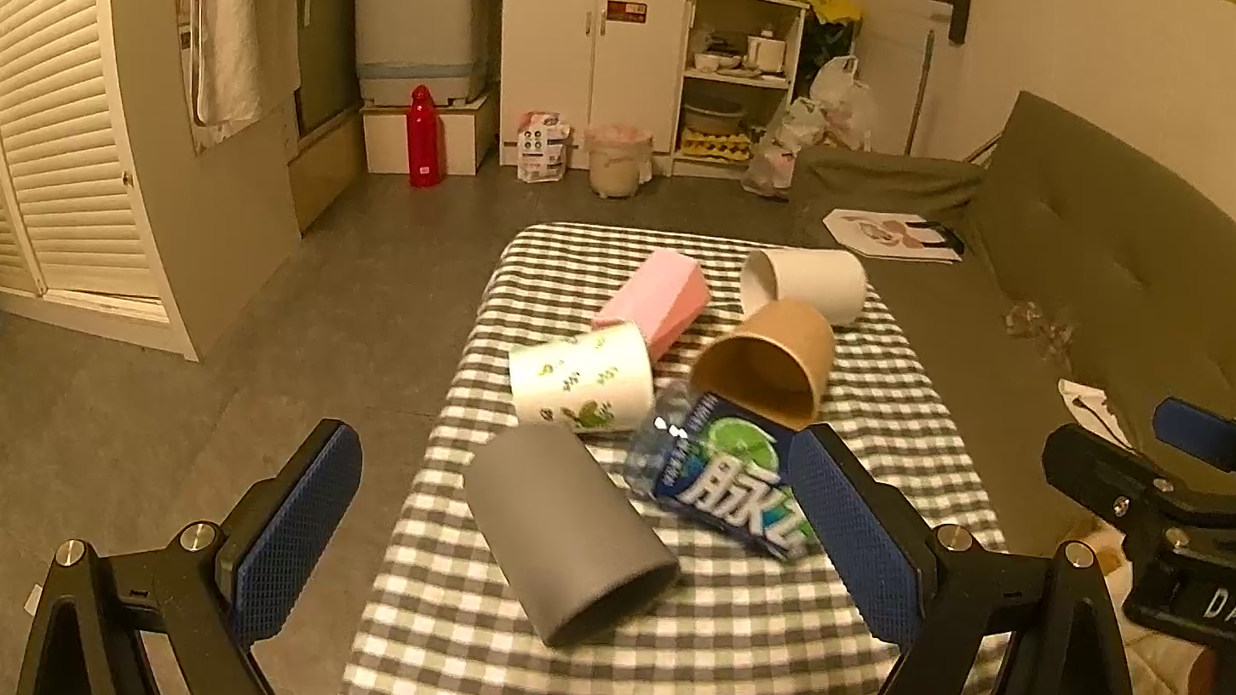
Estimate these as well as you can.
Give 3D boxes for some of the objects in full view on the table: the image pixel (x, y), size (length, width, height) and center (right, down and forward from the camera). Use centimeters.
- gray cup: [572, 548], [9.3, 7.0, 6.6], [-2.6, 9.3, 24.2] cm

